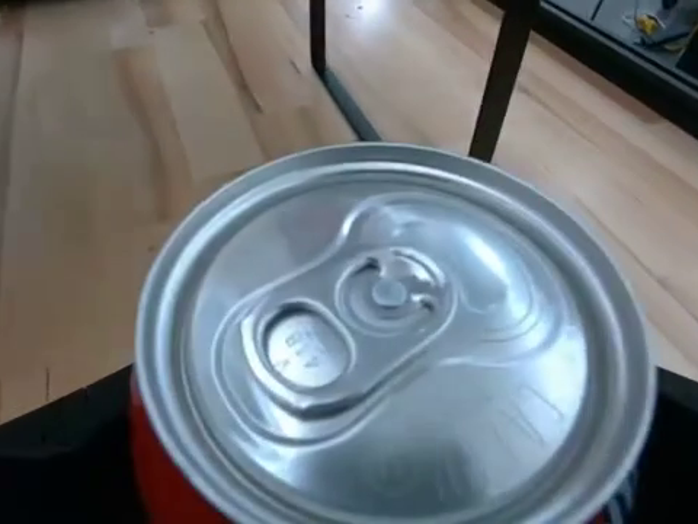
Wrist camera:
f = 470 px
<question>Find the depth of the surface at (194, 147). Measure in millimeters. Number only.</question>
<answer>276</answer>
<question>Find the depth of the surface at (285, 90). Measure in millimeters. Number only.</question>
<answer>322</answer>
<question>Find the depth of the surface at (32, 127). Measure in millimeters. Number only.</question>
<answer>284</answer>
